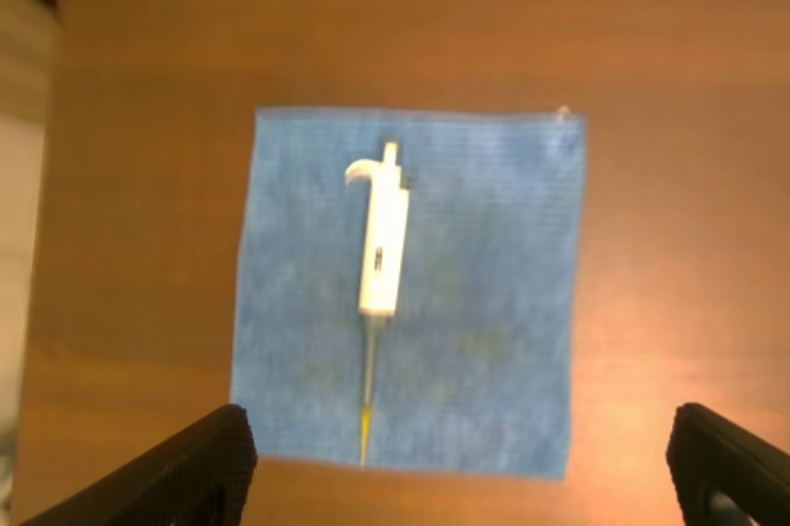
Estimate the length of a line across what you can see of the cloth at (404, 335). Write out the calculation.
Real size ≈ 30.4 cm
Edge pixels: (397, 468), (417, 113)
Size in pixels = √((417 - 397)² + (468 - 113)²) = 356 px
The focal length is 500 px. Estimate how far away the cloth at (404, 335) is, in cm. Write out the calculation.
Distance from the camera = focal length · real size / size in pixels = 500 · 30.4 / 356 = 42.7 cm
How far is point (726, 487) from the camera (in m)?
0.071
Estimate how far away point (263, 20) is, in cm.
45.0
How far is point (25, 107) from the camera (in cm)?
45.7
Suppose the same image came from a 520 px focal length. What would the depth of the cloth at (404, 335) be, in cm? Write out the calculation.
Distance from the camera = focal length · real size / size in pixels = 520 · 30.4 / 356 = 44.4 cm
